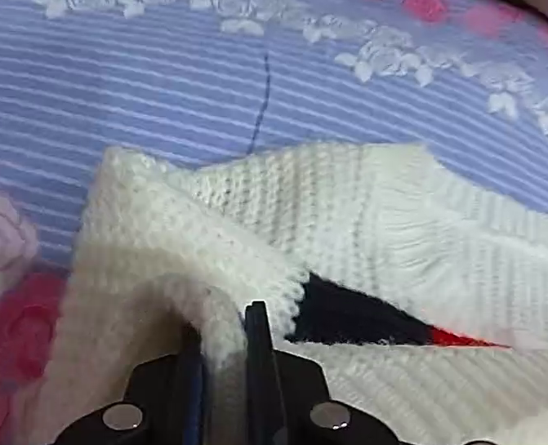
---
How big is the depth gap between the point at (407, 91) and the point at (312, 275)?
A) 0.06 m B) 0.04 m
A) 0.06 m
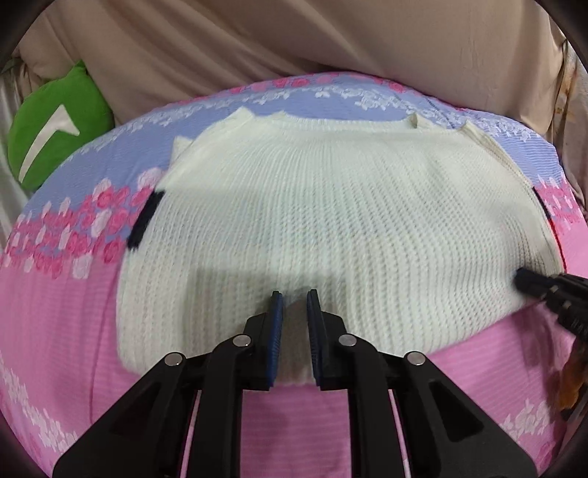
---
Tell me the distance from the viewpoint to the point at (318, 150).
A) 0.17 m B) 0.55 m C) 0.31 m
A) 0.17 m
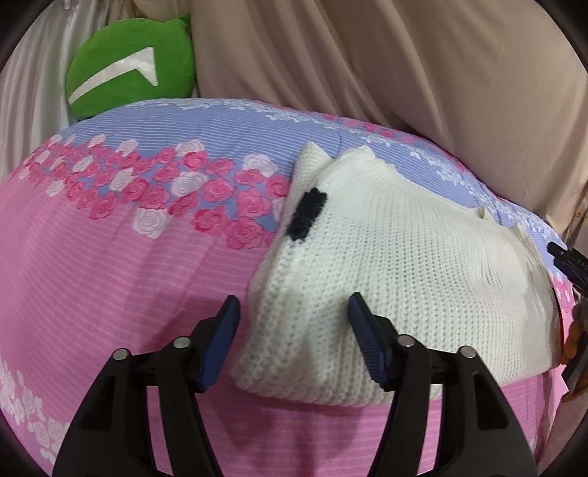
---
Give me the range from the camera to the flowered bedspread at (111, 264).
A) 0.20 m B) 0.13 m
B) 0.13 m
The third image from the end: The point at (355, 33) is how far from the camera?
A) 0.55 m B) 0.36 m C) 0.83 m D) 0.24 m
D) 0.24 m
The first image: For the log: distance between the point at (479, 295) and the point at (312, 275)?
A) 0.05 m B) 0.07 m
B) 0.07 m
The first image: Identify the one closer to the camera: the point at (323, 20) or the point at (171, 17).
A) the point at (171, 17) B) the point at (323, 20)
A) the point at (171, 17)
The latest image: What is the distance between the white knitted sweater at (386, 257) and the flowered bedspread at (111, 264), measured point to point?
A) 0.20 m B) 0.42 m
A) 0.20 m
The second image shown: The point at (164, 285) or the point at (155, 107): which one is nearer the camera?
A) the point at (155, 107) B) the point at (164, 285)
B) the point at (164, 285)
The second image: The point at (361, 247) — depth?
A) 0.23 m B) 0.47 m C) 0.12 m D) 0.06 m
C) 0.12 m
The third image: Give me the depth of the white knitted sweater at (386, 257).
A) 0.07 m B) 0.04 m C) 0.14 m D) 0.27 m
C) 0.14 m
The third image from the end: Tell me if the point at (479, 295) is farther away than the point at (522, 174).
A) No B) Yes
A) No
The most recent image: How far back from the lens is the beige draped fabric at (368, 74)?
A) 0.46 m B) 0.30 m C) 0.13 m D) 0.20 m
B) 0.30 m
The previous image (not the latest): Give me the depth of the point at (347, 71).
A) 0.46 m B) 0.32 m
B) 0.32 m
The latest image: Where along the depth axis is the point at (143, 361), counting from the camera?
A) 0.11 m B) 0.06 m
B) 0.06 m
